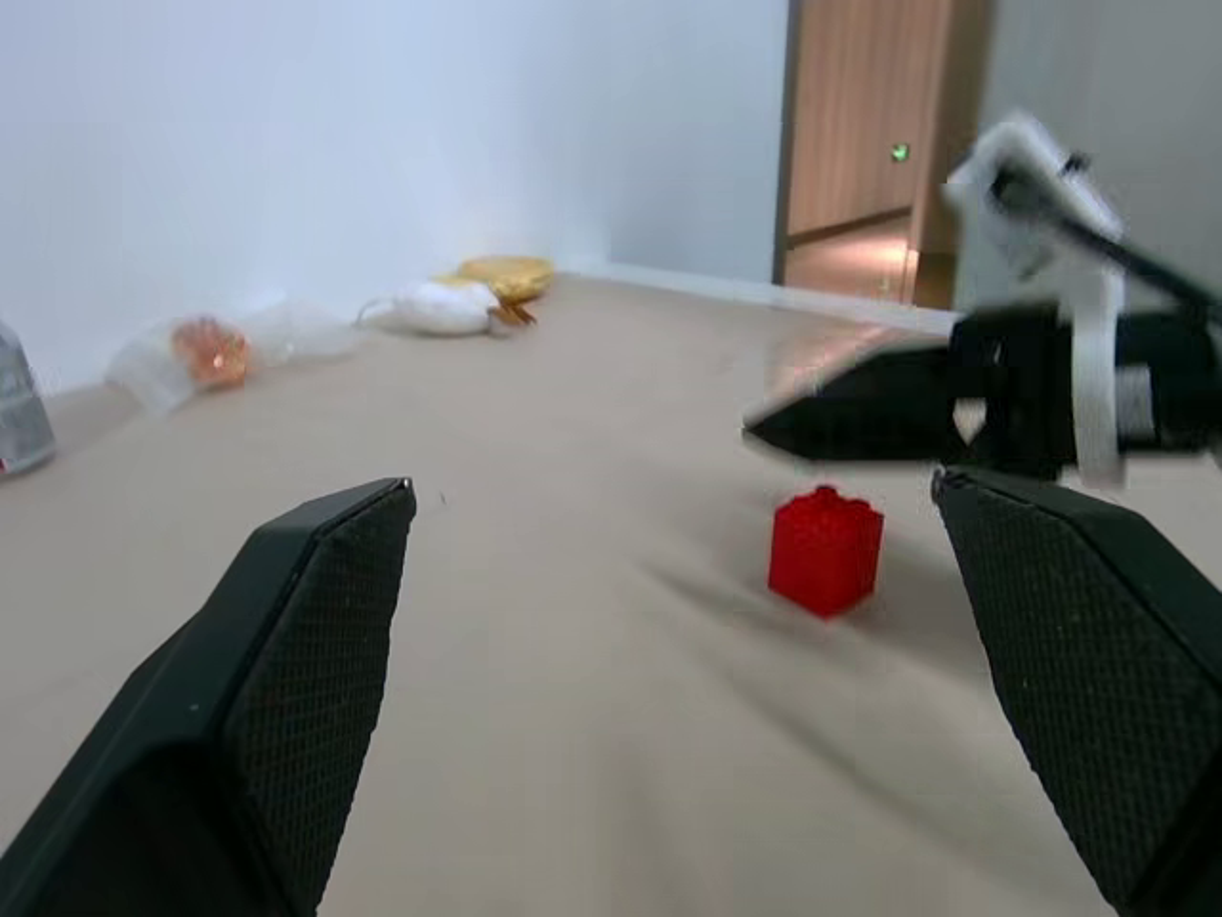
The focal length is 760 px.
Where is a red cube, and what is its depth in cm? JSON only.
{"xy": [825, 533], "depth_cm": 27.5}
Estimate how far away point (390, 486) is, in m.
0.10
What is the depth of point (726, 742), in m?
0.23
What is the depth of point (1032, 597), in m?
0.08
